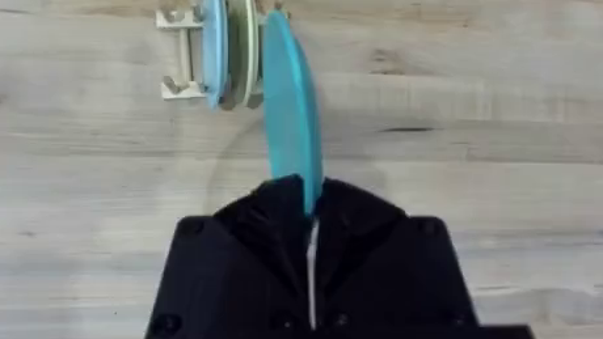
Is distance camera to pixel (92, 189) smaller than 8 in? No
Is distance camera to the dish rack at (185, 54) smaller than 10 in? No
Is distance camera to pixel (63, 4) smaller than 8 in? No
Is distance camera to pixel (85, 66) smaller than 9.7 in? No
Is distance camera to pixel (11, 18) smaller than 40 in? Yes
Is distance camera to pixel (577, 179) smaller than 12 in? No
